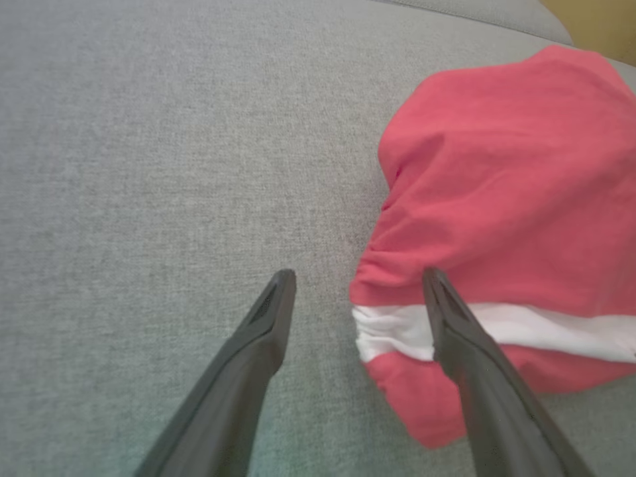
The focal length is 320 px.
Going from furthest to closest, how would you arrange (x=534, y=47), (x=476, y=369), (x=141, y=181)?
(x=534, y=47) → (x=141, y=181) → (x=476, y=369)

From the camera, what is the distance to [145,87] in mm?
181

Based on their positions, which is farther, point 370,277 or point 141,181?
point 141,181

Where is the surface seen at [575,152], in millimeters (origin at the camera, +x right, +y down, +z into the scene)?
(92, -31, 105)

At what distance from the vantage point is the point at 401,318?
107mm

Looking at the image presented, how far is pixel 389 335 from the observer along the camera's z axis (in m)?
0.106

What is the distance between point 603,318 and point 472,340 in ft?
0.312

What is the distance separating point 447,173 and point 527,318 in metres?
0.059

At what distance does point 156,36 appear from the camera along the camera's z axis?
0.700 feet

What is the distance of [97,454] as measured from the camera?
9.8cm

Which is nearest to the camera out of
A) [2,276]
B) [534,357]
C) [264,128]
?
[534,357]

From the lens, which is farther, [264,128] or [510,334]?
[264,128]

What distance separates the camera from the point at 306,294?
0.130 metres

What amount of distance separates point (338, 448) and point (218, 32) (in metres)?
0.253

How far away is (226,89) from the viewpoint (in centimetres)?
18.9

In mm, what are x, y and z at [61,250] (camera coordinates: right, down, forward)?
(-93, 4, 127)

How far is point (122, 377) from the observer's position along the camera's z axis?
0.356 feet

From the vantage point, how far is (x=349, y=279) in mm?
136

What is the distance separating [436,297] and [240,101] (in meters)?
0.153

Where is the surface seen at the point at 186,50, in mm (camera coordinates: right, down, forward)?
(-79, -113, 207)

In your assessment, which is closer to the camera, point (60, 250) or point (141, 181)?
point (60, 250)

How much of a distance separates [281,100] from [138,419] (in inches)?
6.49

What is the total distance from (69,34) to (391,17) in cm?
25.3
